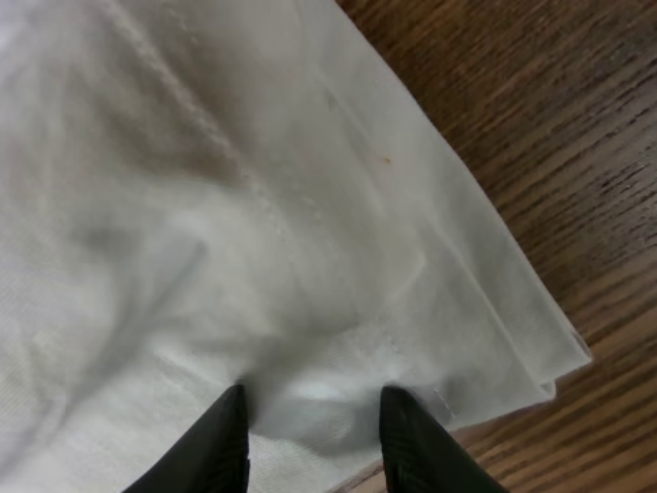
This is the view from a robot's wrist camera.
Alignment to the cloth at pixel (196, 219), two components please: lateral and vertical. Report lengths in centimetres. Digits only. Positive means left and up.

(2.5, 4.0)

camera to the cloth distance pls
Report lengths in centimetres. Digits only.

8.6

